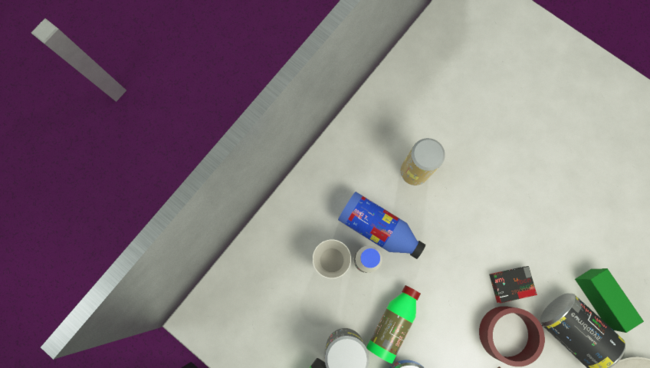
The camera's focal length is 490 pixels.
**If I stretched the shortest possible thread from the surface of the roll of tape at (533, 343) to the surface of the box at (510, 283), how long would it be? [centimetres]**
0.7 centimetres

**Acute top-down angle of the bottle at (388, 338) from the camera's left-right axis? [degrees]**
61 degrees

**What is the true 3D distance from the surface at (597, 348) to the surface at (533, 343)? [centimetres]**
9.4 centimetres

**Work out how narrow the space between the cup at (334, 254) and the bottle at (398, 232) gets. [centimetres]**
3.8 centimetres

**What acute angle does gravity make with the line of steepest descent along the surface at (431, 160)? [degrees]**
90 degrees

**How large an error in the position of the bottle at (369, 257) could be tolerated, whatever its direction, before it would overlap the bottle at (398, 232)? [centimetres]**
1.1 centimetres

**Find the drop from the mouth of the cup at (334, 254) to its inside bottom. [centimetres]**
6.8 centimetres

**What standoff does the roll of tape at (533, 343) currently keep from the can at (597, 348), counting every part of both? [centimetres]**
0.6 centimetres

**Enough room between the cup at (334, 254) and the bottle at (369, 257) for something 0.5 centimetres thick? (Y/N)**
Y

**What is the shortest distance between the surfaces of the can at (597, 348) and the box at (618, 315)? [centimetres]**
0.8 centimetres

